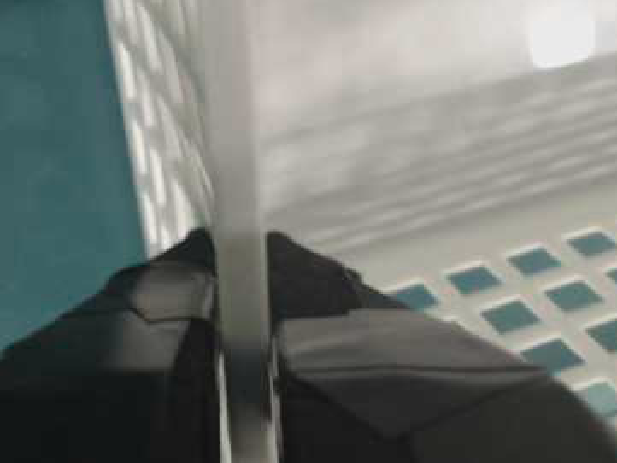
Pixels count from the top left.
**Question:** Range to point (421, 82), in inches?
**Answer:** About 9.9 in from the camera.

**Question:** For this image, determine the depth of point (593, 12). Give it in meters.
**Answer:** I'd say 0.262 m.

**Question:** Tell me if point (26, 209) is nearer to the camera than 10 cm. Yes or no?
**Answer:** No.

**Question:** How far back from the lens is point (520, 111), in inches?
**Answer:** Roughly 10.5 in.

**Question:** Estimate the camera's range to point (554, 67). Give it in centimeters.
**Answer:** 26.4 cm or so.

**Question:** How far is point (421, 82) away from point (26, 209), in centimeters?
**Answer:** The distance is about 9.4 cm.

